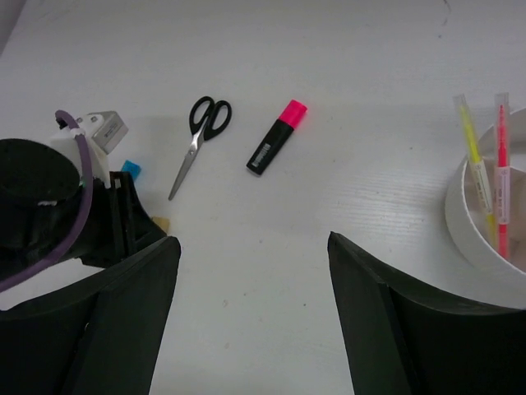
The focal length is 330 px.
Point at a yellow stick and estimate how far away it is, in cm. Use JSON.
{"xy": [475, 164], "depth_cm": 25.3}
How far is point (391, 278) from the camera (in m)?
0.09
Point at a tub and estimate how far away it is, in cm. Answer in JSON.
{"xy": [461, 221], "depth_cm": 26.0}
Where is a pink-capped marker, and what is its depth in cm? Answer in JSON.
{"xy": [278, 146], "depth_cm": 40.7}
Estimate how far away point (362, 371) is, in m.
0.10
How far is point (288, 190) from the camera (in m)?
0.40
